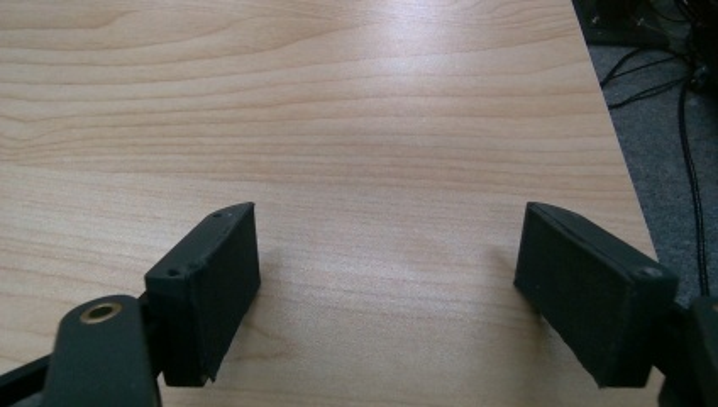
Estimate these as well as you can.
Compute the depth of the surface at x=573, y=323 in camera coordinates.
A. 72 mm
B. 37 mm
A
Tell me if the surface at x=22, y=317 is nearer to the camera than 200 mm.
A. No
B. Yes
B
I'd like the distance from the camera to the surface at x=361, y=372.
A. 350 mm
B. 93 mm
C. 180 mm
B
